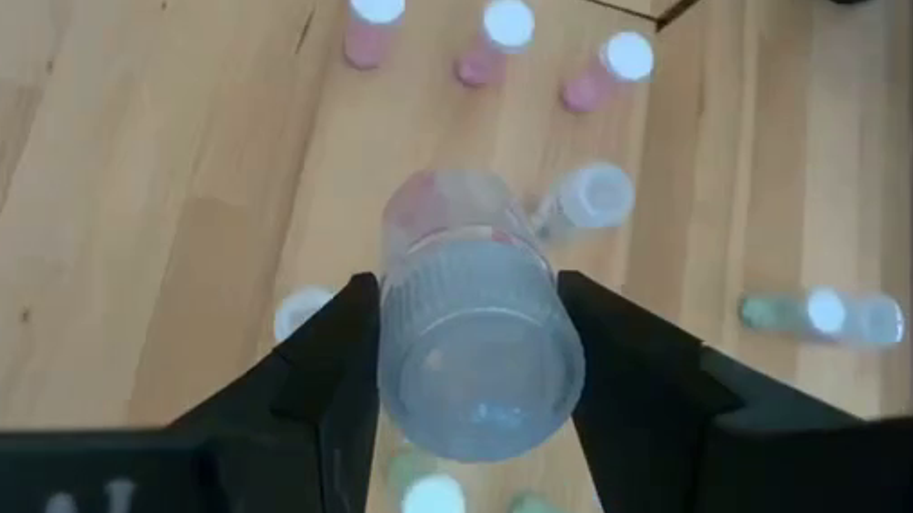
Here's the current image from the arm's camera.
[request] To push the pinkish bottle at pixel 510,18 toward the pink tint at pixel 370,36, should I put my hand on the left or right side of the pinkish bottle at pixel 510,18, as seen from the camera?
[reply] right
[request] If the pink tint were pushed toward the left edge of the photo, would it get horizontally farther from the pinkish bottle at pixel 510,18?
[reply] yes
